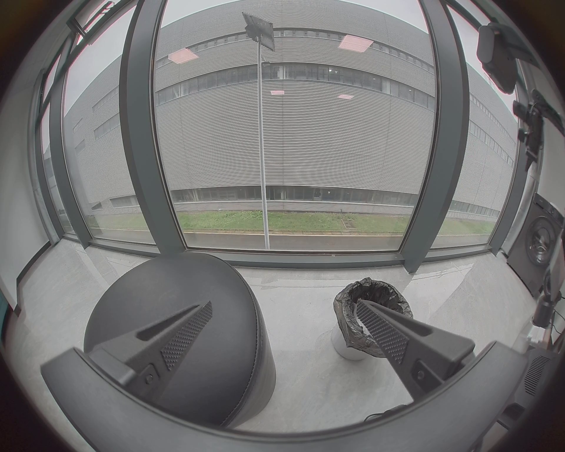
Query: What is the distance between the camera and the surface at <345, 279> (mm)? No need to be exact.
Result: roughly 766 mm
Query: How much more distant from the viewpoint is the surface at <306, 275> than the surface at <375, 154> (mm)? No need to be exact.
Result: roughly 193 mm
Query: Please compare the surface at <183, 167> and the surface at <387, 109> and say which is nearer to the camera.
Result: the surface at <387, 109>
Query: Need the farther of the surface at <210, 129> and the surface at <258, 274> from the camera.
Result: the surface at <258, 274>
